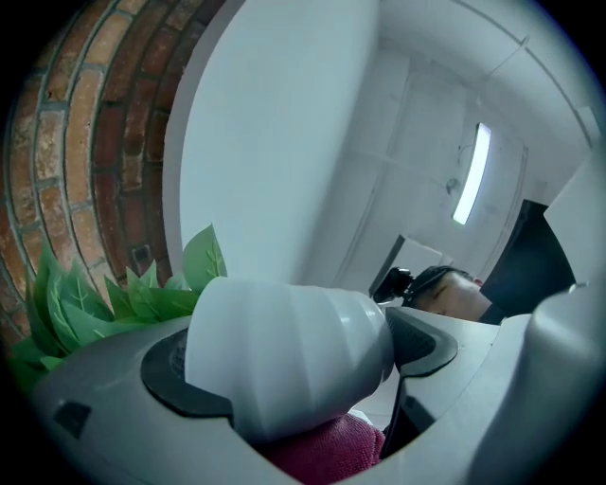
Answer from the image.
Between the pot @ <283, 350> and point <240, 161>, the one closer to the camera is the pot @ <283, 350>.
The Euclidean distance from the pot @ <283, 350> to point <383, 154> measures 198 cm.
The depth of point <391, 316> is 7 cm.
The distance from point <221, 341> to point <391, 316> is 9 cm.
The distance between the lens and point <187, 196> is 21 cm.
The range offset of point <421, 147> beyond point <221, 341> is 122 cm.
